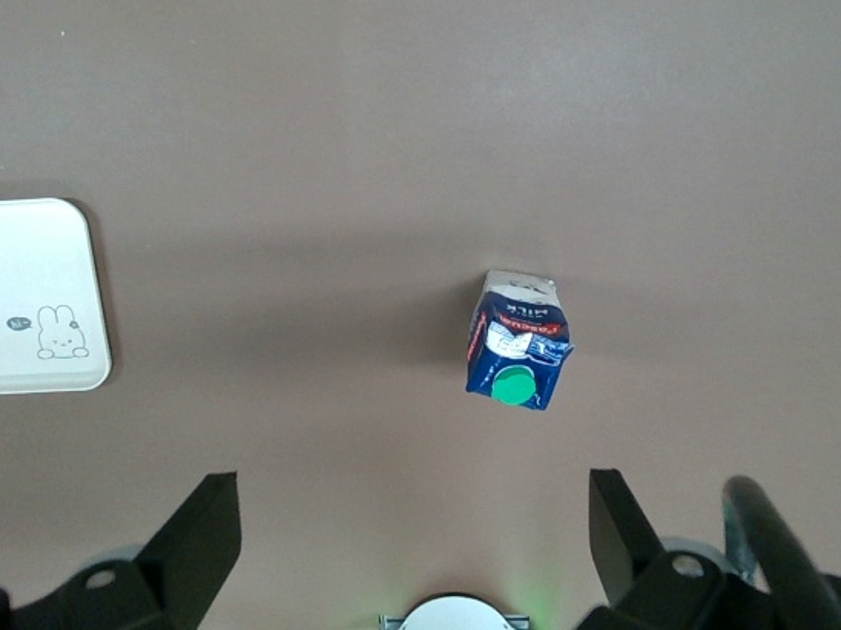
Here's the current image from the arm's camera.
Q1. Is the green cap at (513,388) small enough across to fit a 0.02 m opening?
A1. Nope

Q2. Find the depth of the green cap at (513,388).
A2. Its depth is about 48.9 cm.

